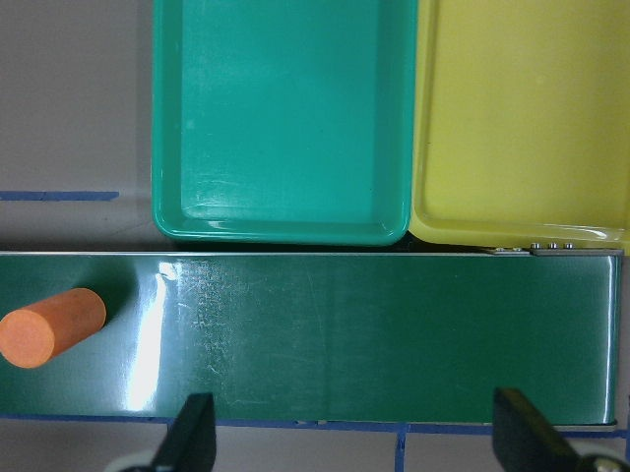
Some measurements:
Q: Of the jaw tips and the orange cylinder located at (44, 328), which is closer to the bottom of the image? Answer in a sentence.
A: The jaw tips are closer to the bottom edge than the orange cylinder located at (44, 328).
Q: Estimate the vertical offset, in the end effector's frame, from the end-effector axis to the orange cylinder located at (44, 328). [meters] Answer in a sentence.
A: The TCP, moving up or down in gripper coordinates to center on the orange cylinder located at (44, 328), needs to go 0.033 m down.
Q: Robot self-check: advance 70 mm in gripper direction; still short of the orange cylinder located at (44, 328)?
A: yes
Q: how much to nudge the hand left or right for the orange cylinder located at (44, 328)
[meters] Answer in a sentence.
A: For the fingers to line up with the orange cylinder located at (44, 328), the hand should shift 0.218 m left.
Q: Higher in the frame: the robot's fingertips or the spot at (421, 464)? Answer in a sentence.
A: In the frame, the robot's fingertips appear higher than the spot at (421, 464).
